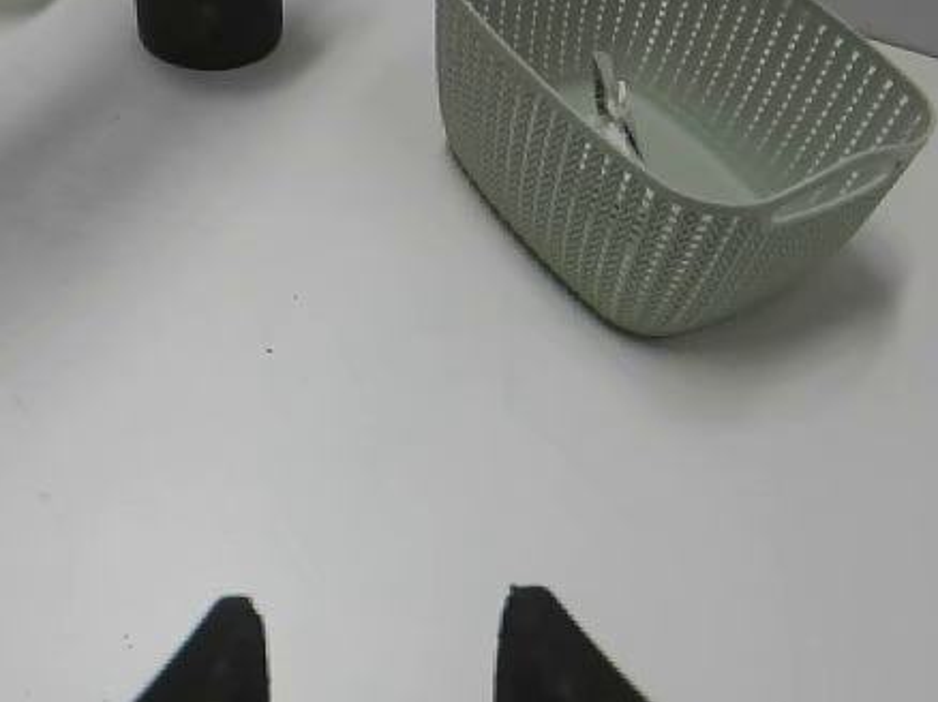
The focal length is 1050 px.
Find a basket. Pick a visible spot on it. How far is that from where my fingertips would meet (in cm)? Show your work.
Where the fingertips would meet: pixel (389, 678), depth ≈ 12.1 cm
Basket: pixel (782, 127), depth ≈ 50.4 cm
Ahead = object depth - fingertip depth = 50.4 - 12.1 = 38.3 cm
Right of the fingertips ≈ 18.4 cm
Down from the fingertips ≈ -18.3 cm
Total distance = √(ahead² + right² + down²) = √(38.3² + 18.4² + (-18.3)²) = 46.3 cm
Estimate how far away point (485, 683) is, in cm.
36.4
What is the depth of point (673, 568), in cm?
39.6
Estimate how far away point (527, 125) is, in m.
0.434
